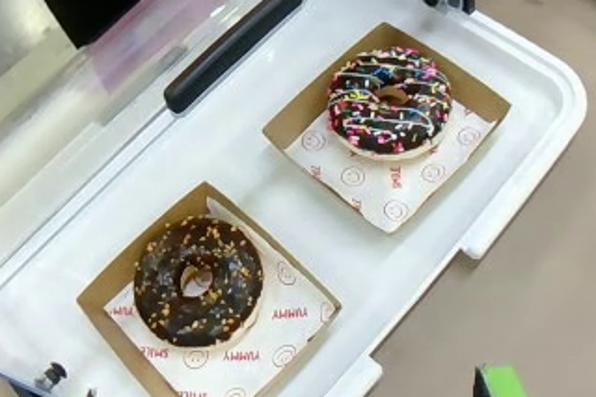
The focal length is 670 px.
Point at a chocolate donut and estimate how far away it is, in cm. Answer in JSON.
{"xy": [198, 246], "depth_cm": 46.7}
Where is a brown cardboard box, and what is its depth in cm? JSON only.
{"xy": [114, 278], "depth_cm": 47.5}
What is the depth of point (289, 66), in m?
0.556
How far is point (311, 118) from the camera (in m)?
0.515
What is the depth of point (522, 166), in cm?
46.7
